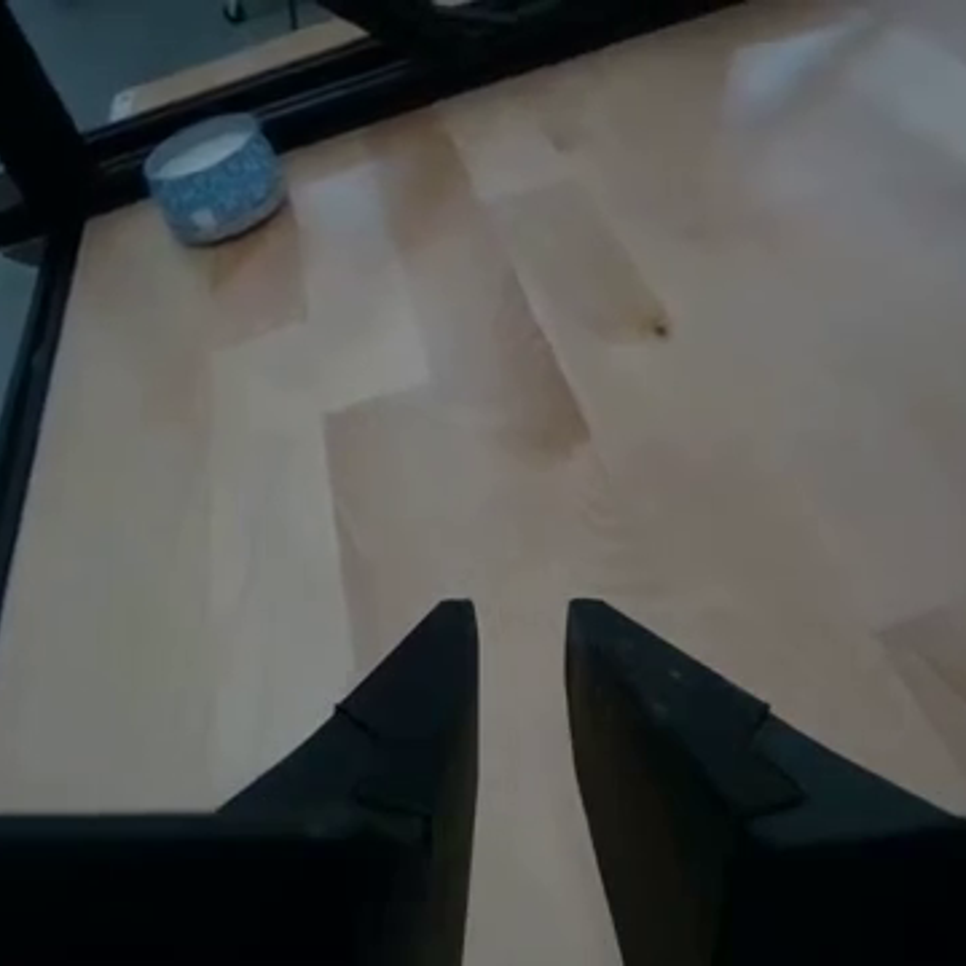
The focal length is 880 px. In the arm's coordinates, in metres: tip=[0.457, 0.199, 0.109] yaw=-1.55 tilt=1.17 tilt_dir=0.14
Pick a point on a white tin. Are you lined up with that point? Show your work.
White tin: at (213, 175)
Spot straight below the gripper: (628, 926)
Error right in the picture ≈ -0.138 m
Error up in the picture ≈ 0.327 m
Picture right, in the arm's axes = (cos(yaw), sin(yaw)) = (cos(-1.55), sin(-1.55)) = (0.021, -1.000)
Picture up, in the arm's axes = (-sin(yaw), cos(yaw)) = (1.000, 0.021)
Move = error right × picture right + error up × picture up = -0.138 × (0.021, -1.000) + 0.327 × (1.000, 0.021) = (0.324, 0.145) m
Goal = tip + move = (0.457, 0.199) + (0.324, 0.145) = (0.781, 0.344) m
Distance to move = √(0.324² + 0.145²) = 0.355 m
Lined up (within 0.02 m)? 0.355 ≥ 0.02, so no
